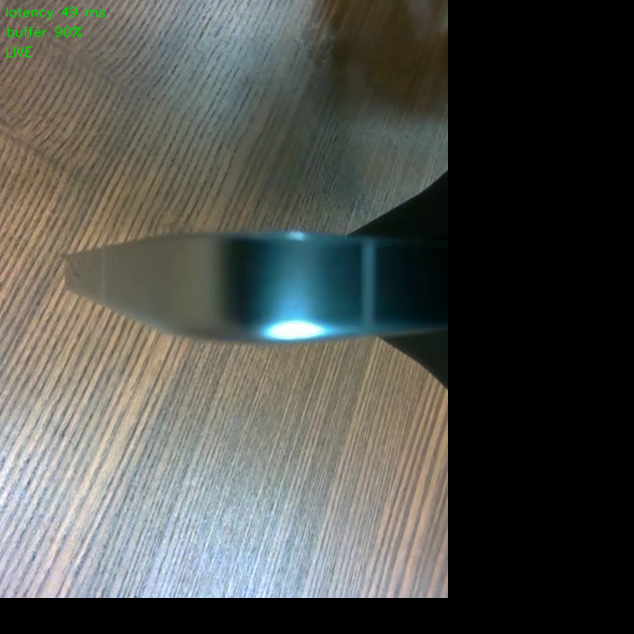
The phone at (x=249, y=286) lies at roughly 5 cm from the camera.
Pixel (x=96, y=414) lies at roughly 14 cm from the camera.
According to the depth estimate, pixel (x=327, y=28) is 18 cm from the camera.
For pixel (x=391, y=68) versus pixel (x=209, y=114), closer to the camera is pixel (x=209, y=114).
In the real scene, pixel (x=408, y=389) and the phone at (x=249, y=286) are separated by 17 cm, point to point.
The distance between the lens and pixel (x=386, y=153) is 19 cm.
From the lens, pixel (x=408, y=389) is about 19 cm away.
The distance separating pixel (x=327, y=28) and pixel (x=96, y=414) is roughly 19 cm.
